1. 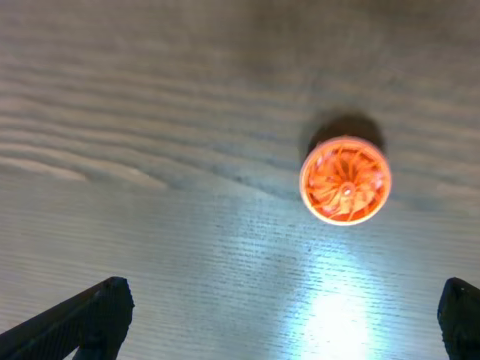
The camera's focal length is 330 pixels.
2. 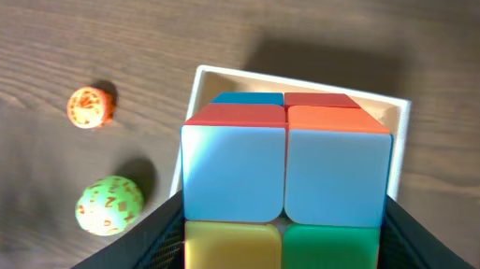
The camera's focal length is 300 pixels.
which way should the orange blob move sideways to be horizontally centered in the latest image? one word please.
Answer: right
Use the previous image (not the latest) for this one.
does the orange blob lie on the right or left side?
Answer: right
